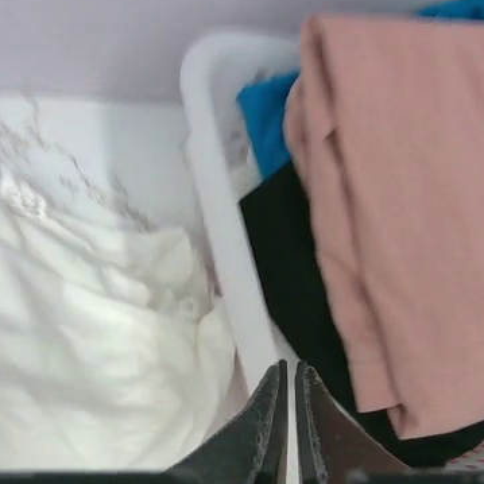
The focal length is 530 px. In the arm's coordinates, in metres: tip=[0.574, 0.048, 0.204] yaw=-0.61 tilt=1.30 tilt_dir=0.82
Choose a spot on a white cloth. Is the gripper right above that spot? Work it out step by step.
White cloth: at (45, 340)
Where the gripper would land: (153, 454)
Offset right in the image ≈ -0.065 m
Offset up in the image ≈ 0.057 m
Image right, in the arm's axes = (cos(yaw), sin(yaw)) = (cos(-0.61), sin(-0.61)) = (0.820, -0.573)
Image up, in the arm's axes = (-sin(yaw), cos(yaw)) = (0.573, 0.820)
Move = offset right · image right + offset up · image up = -0.065 · (0.820, -0.573) + 0.057 · (0.573, 0.820) = (-0.021, 0.084) m
New position = tip + move = (0.574, 0.048) + (-0.021, 0.084) = (0.553, 0.132) m
Length of the move = √((-0.021)² + 0.084²) = 0.087 m
Lined up (within 0.02 m)? 0.087 ≥ 0.02, so no
